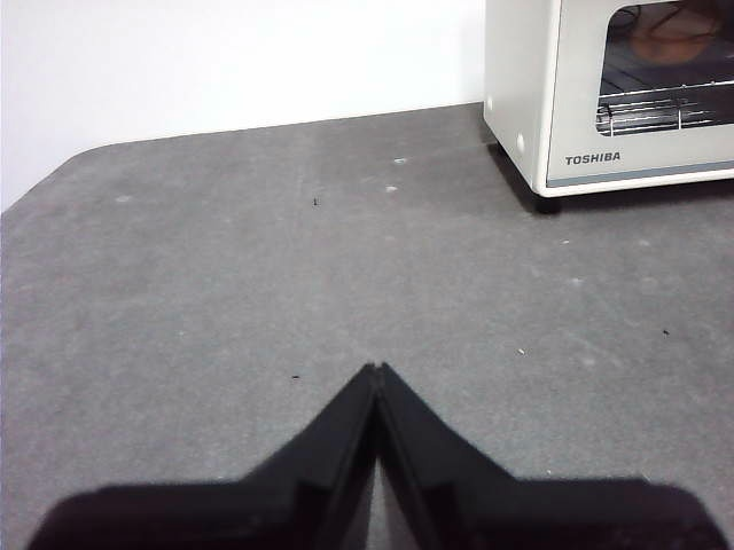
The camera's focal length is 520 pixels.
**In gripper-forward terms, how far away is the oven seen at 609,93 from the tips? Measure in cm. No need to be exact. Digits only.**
28

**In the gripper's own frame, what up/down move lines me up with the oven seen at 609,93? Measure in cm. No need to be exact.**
up by 6

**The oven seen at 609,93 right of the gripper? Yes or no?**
Yes.

